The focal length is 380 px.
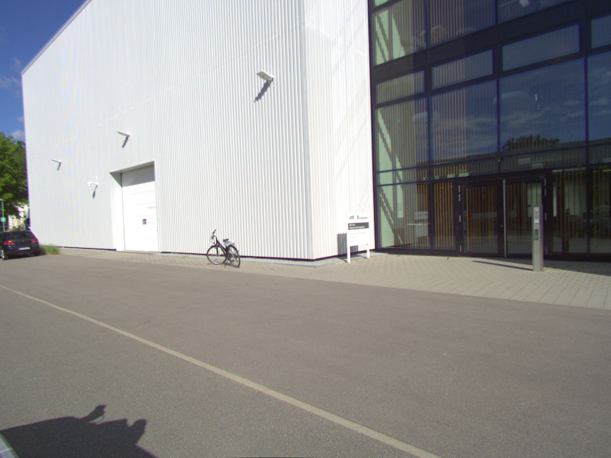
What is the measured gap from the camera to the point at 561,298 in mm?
6432

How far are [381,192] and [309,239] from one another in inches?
186

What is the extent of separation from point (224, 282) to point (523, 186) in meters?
9.06

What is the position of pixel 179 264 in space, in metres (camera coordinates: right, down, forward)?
(-4.64, 1.26, 13.71)

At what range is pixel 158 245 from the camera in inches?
691

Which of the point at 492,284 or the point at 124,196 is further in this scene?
the point at 124,196

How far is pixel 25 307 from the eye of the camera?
746 cm

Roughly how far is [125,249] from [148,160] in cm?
620

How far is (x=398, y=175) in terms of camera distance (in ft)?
54.2

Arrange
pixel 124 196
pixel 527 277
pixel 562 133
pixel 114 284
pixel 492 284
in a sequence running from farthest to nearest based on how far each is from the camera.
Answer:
1. pixel 124 196
2. pixel 562 133
3. pixel 114 284
4. pixel 527 277
5. pixel 492 284

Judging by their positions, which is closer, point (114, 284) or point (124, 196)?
point (114, 284)

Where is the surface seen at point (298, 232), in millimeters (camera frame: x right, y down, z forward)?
(-238, 109, 12109)

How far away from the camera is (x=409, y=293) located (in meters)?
7.25

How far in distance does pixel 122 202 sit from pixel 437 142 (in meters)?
17.0

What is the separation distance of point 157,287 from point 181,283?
23.7 inches

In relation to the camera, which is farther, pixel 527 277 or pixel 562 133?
pixel 562 133

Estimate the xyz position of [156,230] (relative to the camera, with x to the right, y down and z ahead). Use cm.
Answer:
(-757, 9, 1887)

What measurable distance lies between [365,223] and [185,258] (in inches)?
292

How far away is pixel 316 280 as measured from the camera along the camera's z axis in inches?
355

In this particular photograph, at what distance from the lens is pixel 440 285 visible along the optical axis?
786cm

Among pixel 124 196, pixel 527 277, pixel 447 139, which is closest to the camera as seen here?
pixel 527 277

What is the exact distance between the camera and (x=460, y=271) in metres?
9.76

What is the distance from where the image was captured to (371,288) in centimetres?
793
